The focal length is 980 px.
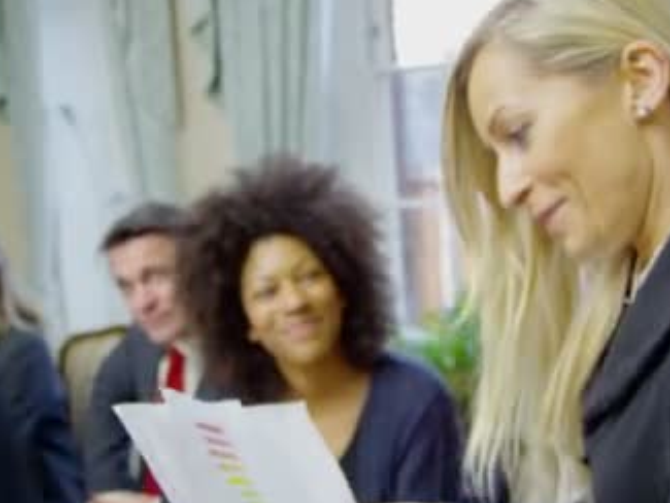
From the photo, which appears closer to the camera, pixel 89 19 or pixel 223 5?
pixel 223 5

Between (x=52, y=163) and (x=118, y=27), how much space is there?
70cm

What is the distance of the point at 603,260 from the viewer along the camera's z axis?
2.94 feet

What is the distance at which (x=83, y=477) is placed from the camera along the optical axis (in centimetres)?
247

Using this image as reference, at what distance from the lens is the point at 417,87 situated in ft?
9.15

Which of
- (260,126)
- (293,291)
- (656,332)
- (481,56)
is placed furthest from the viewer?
(260,126)

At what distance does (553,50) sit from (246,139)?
1.99 m

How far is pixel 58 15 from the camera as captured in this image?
3489mm

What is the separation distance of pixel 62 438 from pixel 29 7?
1.60 m

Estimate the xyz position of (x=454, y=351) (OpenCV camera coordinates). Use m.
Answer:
(0.28, 0.23, 2.28)

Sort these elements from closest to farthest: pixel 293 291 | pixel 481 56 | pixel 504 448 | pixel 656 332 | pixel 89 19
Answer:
pixel 656 332
pixel 481 56
pixel 504 448
pixel 293 291
pixel 89 19

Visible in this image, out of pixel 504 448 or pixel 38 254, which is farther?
pixel 38 254

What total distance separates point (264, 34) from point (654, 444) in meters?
2.12

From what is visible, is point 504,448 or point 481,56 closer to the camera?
point 481,56

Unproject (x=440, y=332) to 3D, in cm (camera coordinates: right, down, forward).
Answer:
(25, 20, 236)

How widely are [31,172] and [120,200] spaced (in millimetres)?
311

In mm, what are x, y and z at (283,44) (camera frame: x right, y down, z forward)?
(-133, -543, 2606)

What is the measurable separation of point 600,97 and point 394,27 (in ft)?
6.91

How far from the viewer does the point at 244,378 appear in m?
1.86

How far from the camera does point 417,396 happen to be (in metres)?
1.72

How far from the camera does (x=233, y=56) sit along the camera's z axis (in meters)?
2.73

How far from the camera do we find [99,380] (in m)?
2.28

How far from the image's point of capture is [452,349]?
2284mm
